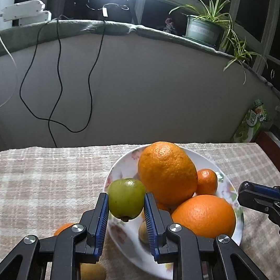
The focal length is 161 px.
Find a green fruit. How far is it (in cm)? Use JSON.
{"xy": [126, 198], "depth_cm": 11.4}
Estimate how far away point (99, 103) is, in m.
0.488
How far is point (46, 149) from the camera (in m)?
0.229
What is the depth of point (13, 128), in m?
0.438
